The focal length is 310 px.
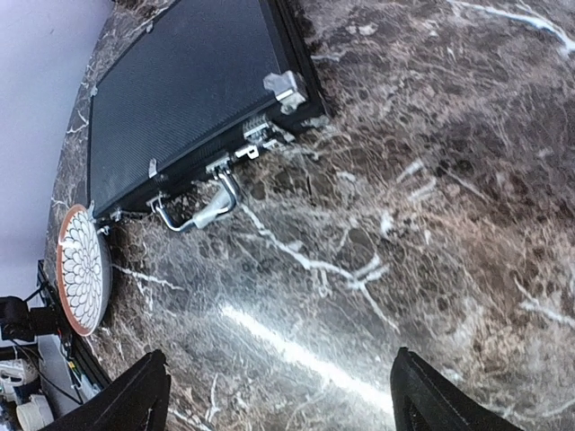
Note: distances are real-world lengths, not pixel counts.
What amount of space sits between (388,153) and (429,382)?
0.568 feet

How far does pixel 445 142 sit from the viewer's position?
18.9 centimetres

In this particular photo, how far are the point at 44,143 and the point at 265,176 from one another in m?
0.640

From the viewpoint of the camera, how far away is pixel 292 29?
0.230 metres

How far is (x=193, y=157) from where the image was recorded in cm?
24.5

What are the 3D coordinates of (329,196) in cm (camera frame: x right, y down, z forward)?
(3.8, -1.5, 23.5)

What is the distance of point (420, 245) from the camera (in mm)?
196

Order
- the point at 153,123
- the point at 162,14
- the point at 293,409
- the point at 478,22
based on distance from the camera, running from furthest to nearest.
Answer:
the point at 162,14
the point at 153,123
the point at 293,409
the point at 478,22

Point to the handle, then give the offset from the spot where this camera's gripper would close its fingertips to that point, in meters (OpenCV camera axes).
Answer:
(199, 209), offset (-0.082, -0.059, 0.215)

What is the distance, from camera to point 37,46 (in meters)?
0.478

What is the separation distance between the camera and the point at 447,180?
0.616 ft

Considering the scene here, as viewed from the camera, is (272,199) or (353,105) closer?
(353,105)

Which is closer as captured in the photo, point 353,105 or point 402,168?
point 402,168

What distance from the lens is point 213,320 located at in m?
0.289

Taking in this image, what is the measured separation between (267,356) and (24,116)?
0.721 m

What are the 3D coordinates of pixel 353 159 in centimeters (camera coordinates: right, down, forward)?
(5.6, -4.3, 22.6)

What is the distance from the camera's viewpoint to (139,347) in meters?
0.359

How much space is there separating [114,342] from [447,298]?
445mm

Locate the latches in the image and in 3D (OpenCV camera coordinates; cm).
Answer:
[255, 148], at (-1.9, -5.4, 24.2)
